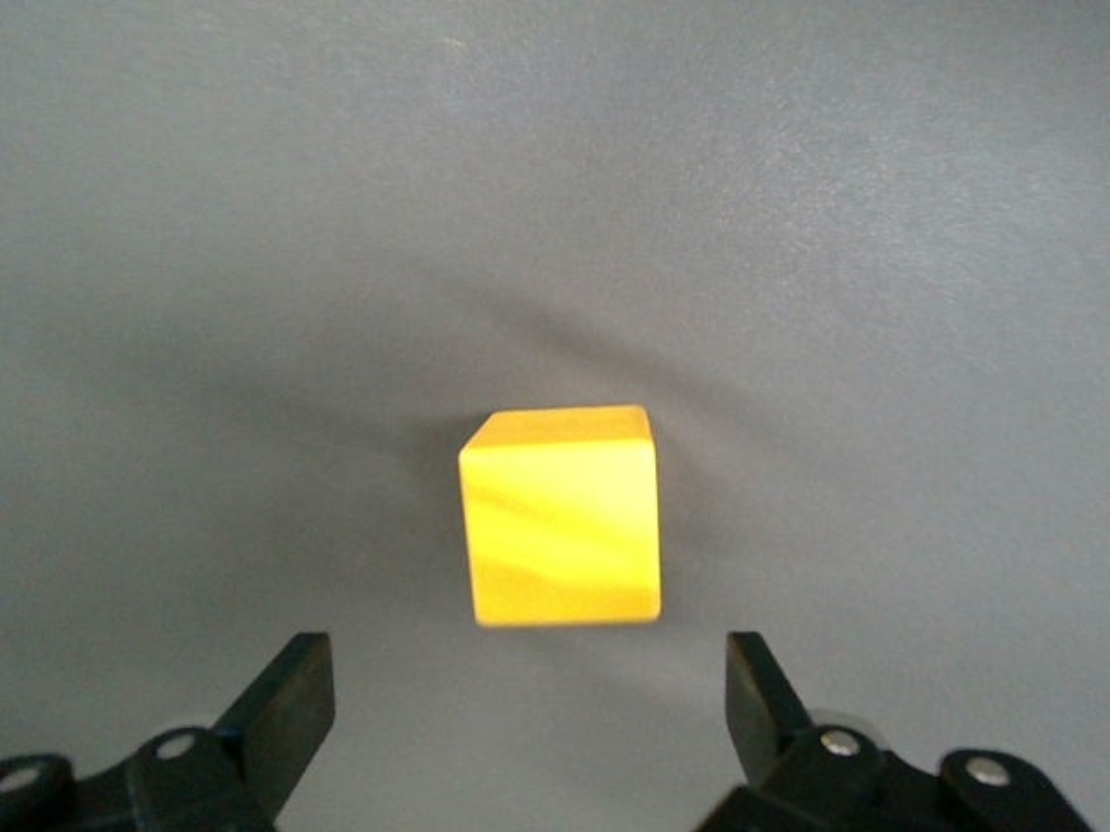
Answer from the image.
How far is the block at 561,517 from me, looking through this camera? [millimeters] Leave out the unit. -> 179
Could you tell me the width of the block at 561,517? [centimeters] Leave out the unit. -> 5.2
